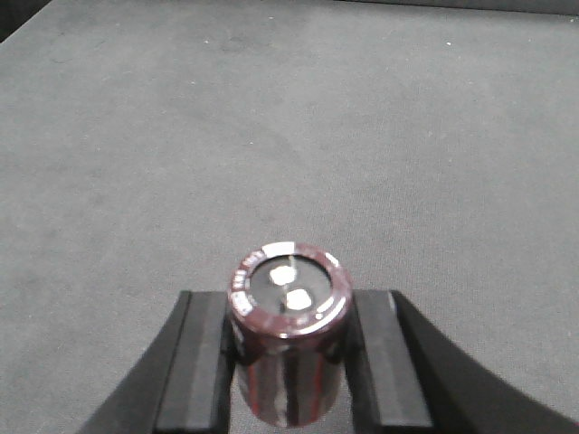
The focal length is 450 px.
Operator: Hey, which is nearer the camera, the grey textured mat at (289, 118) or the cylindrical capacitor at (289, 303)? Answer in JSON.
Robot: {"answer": "cylindrical capacitor"}
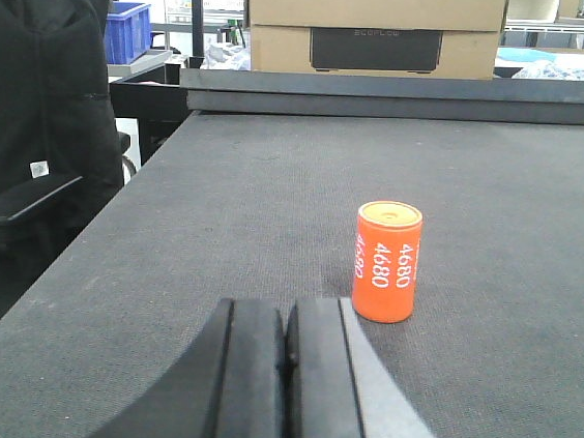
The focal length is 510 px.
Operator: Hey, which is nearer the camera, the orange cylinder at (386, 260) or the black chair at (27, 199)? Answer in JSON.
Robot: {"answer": "orange cylinder"}
